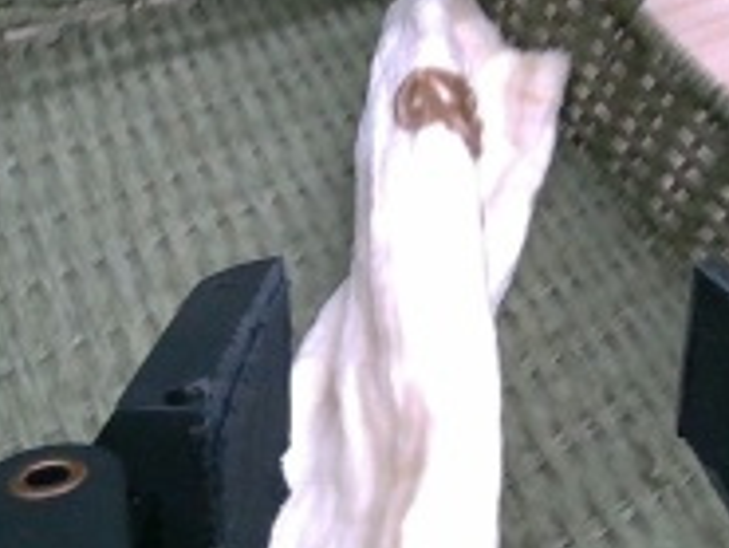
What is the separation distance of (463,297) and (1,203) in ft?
0.534

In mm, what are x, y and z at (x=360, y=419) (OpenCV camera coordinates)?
(-1, 38, 224)

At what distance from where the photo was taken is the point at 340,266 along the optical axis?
283 mm

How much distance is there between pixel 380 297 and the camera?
0.773 feet

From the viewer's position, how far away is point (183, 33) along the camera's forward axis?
0.347 m

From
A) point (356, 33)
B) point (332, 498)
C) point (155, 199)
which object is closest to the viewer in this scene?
point (332, 498)

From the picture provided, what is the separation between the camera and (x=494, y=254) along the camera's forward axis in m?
0.267

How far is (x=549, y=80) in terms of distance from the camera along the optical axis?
29.6 centimetres

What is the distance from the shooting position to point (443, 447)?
20.7 centimetres

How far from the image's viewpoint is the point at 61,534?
6.2 cm

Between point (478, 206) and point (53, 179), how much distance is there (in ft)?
0.488

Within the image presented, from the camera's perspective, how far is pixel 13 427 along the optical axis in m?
0.245

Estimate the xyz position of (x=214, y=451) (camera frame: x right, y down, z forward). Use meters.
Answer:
(-0.013, 0.015, 0.074)

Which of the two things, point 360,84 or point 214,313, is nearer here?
point 214,313

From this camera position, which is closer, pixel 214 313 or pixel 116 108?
pixel 214 313

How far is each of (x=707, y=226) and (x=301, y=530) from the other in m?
0.160

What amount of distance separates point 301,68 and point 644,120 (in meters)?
0.135

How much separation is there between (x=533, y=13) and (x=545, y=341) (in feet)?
0.396

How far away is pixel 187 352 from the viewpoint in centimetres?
8.3

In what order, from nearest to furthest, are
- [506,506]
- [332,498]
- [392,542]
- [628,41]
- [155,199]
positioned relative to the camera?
[392,542]
[332,498]
[506,506]
[628,41]
[155,199]

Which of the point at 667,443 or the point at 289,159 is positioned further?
the point at 289,159

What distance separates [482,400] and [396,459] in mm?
27

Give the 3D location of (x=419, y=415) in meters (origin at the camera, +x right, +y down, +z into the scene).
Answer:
(0.014, 0.035, 0.213)
